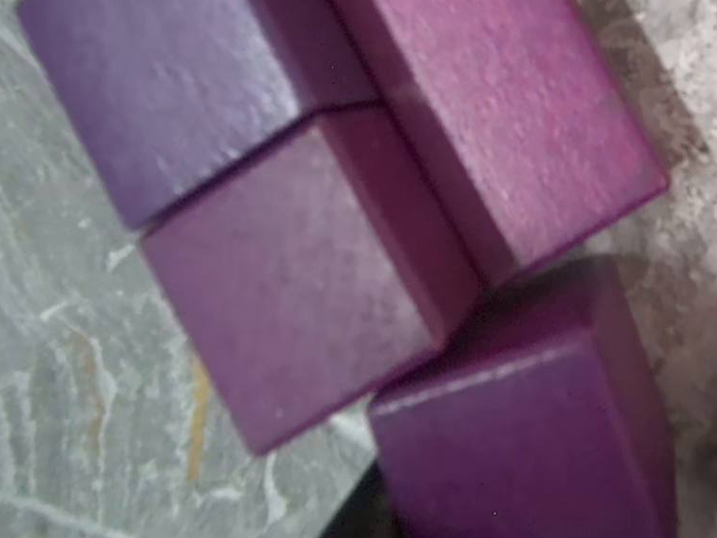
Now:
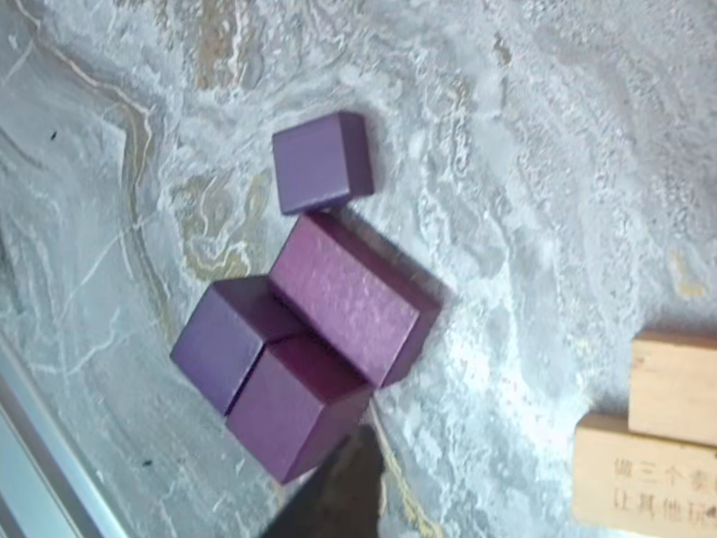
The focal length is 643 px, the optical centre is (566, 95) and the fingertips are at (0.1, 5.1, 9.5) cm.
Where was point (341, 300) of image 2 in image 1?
[466, 43]
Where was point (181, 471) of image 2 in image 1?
out of view
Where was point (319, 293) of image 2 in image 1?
[418, 4]
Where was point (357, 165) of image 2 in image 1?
out of view
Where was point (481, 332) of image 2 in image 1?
out of view
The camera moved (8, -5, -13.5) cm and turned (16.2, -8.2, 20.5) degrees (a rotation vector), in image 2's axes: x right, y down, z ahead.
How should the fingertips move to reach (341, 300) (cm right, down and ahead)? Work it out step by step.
Match in image 1: (466, 43)
Lens distortion: small
With the camera's turn undone = (466, 43) rotated by (-16.2, 8.2, -20.5) degrees = (577, 245)
Disparity in x = 577 − 341 = 236 px
Pixels from centre = 577 − 566 = 11 px
Depth = (focal length × move right − pixels from centre × move ahead) / disparity = (643 × 8 − 11 × (-13.5)) / 236 = (5144 − (-148.5)) / 236 = 5292.5 / 236 = 22.4 cm
Right of the camera ≈ -7.9 cm
Down from the camera ≈ 6.7 cm
From the fingertips = (right, down, depth) − fingertips = (-7.9, 6.7, 22.4) − (0.1, 5.1, 9.5) = (-8.0, 1.6, 12.9) cm
Between the fingers? no
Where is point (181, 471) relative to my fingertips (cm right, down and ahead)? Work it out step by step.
Match in image 1: out of view, so can't triangulate
Depth by eye ≈ 24.8 cm
Right of the camera ≈ -14.9 cm
Down from the camera ≈ 13.6 cm
From the fingertips = (right, down, depth) − fingertips = (-14.9, 13.6, 24.8) − (0.1, 5.1, 9.5) = (-15.0, 8.5, 15.3) cm
Between the fingers? no
